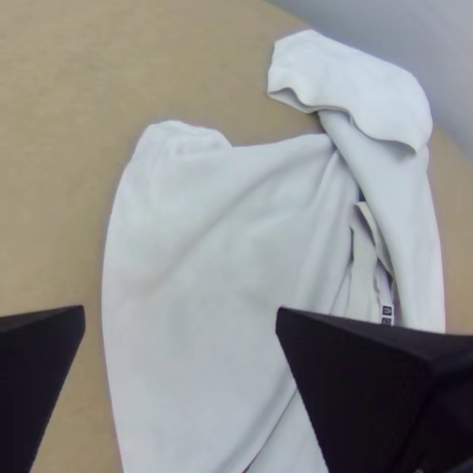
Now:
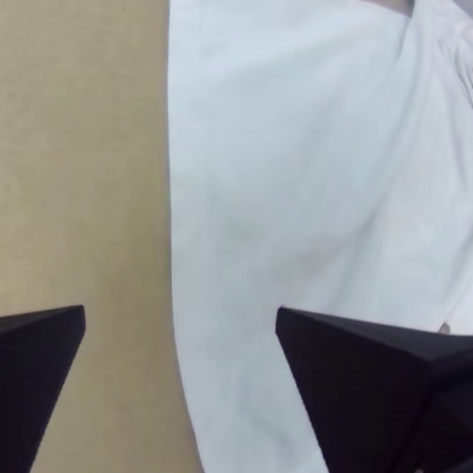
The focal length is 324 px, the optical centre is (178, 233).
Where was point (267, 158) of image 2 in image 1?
hidden
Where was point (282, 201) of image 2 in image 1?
hidden
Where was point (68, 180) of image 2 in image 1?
[201, 341]
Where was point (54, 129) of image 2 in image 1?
[204, 281]
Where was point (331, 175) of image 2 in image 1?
hidden
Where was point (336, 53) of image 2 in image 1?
[428, 272]
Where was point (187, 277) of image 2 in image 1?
[261, 444]
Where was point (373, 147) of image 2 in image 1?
hidden
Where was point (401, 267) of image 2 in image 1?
hidden
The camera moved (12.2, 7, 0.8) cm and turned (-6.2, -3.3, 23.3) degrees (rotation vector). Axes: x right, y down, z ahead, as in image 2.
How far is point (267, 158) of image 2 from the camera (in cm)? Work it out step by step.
Match in image 1: hidden, so can't triangulate
Depth by eye ≈ 21.8 cm
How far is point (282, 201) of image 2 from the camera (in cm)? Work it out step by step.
Match in image 1: hidden, so can't triangulate
Depth by eye ≈ 21.5 cm
